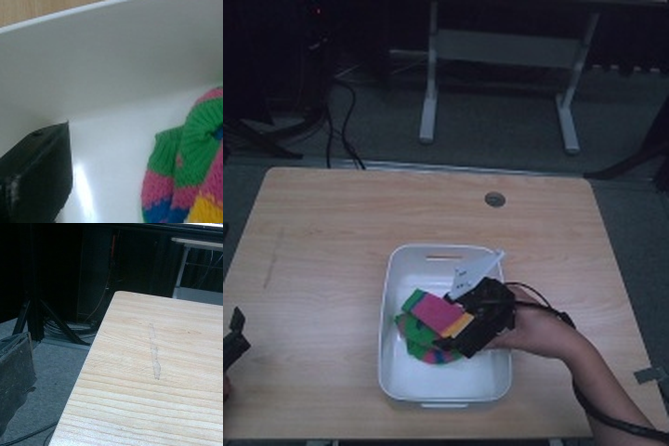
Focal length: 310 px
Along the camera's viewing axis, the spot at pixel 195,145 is 18.6 centimeters out.
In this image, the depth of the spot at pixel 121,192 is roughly 20.8 centimeters.
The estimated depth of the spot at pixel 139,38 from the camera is 17.8 centimeters.
